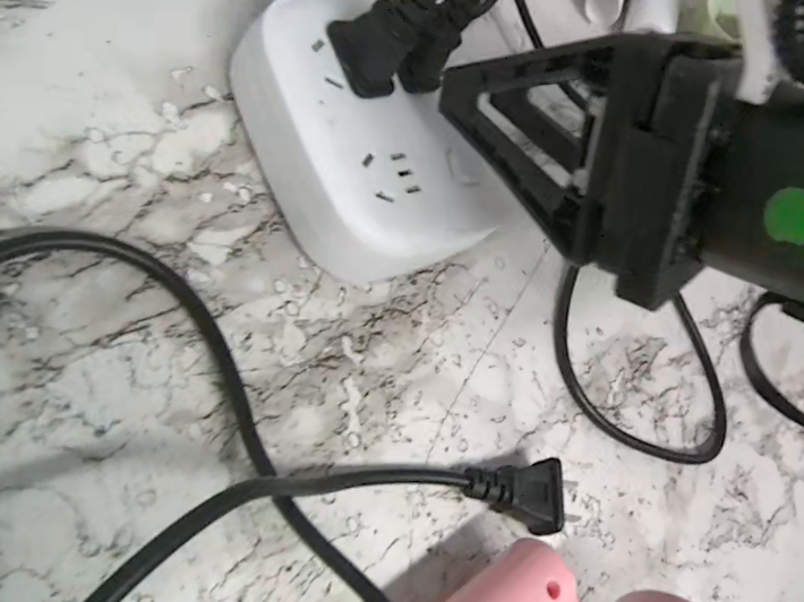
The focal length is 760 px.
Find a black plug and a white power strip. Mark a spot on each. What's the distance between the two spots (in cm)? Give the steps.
Black plug: pixel (521, 488), depth ≈ 28.4 cm
White power strip: pixel (385, 191), depth ≈ 26.2 cm
Offset across the image ≈ 11.1 cm
Depth offset = 28.4 - 26.2 = 2.2 cm
Straight-line distance = √(offset across the image² + depth offset²) = √(11.1² + 2.2²) = 11.3 cm
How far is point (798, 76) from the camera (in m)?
0.205
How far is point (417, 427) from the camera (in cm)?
27.6
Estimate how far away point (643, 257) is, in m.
0.219
